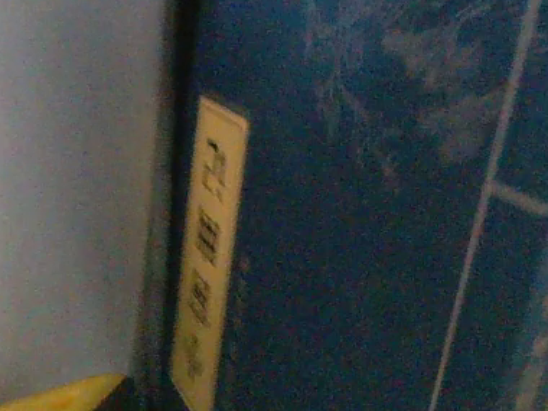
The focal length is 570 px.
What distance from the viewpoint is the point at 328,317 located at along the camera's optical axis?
0.077 meters

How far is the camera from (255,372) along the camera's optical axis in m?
0.092

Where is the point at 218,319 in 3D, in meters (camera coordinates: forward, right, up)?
(0.101, -0.010, -0.020)

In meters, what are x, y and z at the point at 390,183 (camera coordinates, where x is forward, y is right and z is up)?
(0.066, 0.014, 0.003)

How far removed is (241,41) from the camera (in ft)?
0.288

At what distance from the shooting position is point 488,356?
0.188ft

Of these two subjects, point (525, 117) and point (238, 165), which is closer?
point (525, 117)

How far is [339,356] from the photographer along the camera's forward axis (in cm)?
7.6

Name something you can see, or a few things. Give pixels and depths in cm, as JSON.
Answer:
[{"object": "navy book", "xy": [388, 180], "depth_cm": 6.6}]

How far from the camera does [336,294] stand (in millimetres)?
75

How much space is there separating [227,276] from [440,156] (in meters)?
0.048

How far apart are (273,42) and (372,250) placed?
34mm

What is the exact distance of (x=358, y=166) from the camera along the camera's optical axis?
7.0cm

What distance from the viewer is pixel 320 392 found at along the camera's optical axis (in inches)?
3.14

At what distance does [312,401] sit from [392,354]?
0.019 meters

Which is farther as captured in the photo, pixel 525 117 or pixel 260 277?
pixel 260 277

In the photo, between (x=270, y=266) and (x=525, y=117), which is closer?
(x=525, y=117)

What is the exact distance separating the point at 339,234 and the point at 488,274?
0.072ft
